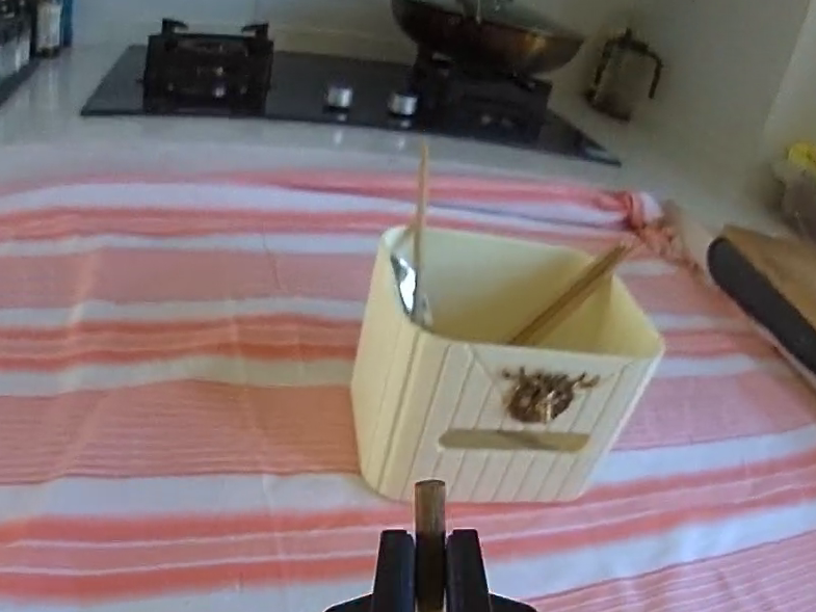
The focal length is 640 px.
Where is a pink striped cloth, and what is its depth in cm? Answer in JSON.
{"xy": [102, 498], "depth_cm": 33.1}
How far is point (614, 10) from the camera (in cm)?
116.8
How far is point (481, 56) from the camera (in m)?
0.83
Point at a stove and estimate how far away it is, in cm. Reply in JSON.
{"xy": [182, 71], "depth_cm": 76.2}
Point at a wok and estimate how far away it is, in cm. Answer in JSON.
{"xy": [477, 29], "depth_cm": 78.5}
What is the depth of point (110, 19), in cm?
92.9
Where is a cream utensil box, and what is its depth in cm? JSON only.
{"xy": [466, 408], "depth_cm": 34.4}
